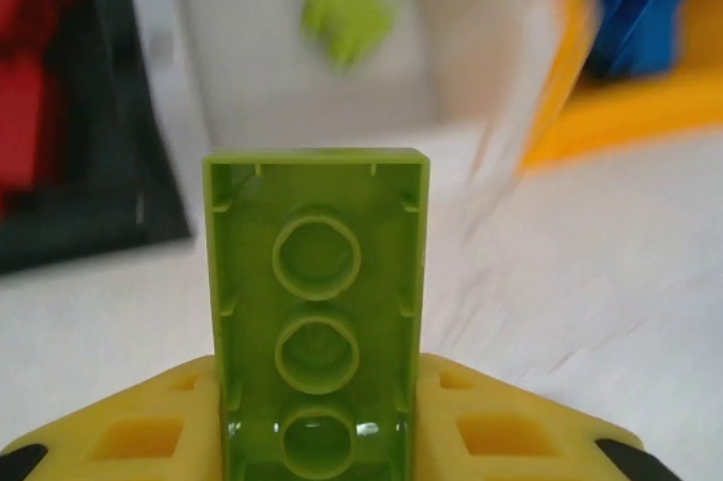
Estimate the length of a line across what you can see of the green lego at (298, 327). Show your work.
Real size ≈ 3.0 cm
Edge pixels: (214, 327), (419, 327)
Size in pixels = 419 − 214 = 205 px
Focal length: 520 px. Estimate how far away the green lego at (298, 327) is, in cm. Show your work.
Depth = focal length × real size ÷ size in pixels = 520 × 3.0 ÷ 205 = 7.6 cm
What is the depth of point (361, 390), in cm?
8.0
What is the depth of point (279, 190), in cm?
7.6
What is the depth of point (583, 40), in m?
0.156
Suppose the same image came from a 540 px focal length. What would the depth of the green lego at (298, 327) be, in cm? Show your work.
Depth = focal length × real size ÷ size in pixels = 540 × 3.0 ÷ 205 = 7.9 cm
